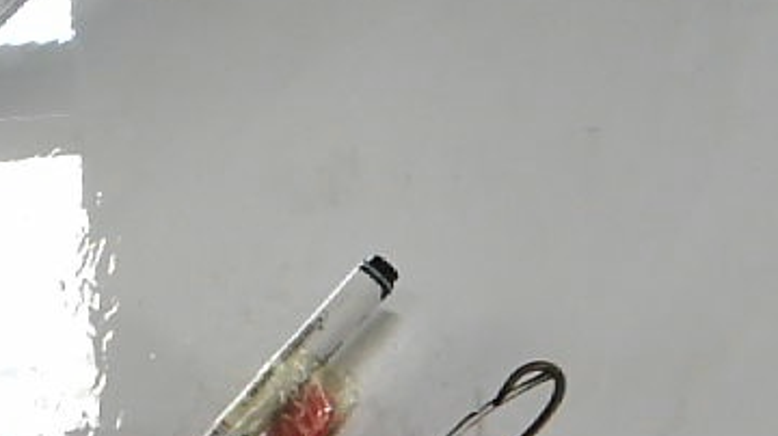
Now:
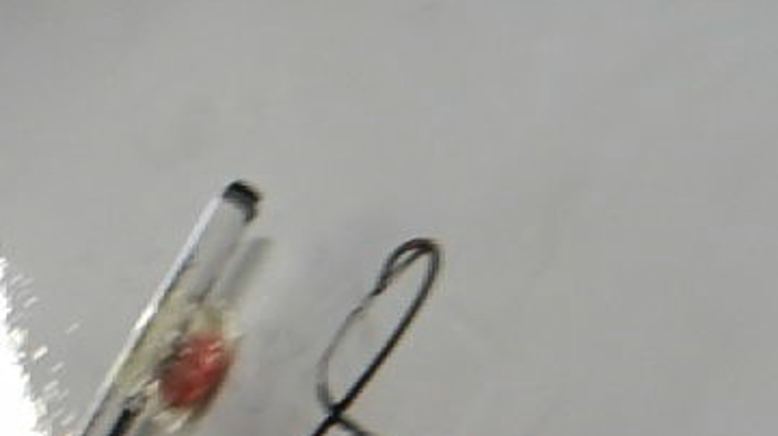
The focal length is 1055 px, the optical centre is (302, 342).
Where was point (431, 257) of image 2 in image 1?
[554, 385]
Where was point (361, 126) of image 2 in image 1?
[510, 228]
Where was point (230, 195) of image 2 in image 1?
[368, 268]
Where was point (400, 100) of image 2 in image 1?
[553, 214]
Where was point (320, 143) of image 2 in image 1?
[466, 233]
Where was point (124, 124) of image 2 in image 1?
[273, 150]
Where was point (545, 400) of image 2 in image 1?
out of view
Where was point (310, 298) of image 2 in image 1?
[428, 387]
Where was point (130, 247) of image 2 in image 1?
[259, 278]
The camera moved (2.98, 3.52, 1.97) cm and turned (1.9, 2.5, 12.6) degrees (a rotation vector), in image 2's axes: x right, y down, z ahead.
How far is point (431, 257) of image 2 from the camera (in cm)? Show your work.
In image 1: (554, 385)
Lens distortion: small
Corrected for the turn = (554, 385) rotated by (-1.9, -2.5, -12.6) degrees = (513, 369)
Disparity in y = 369 - 257 = 112 px
Pixels from centre = 369 - 342 = 27 px
Depth = (focal length · move down - pixels from centre · move ahead) / disparity = (1055 · 3.52 - 27 · 1.97) / 112 = (3713.6 - 53.19) / 112 = 3660.41 / 112 = 32.7 cm
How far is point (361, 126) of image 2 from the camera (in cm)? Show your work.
In image 1: (510, 228)
Lens distortion: small
Corrected for the turn = (510, 228) rotated by (-1.9, -2.5, -12.6) degrees = (437, 227)
Disparity in y = 227 - 126 = 101 px
Pixels from centre = 227 - 342 = -115 px
Depth = (focal length · move down - pixels from centre · move ahead) / disparity = (1055 · 3.52 - (-115) · 1.97) / 101 = (3713.6 - (-226.55)) / 101 = 3940.15 / 101 = 39.0 cm
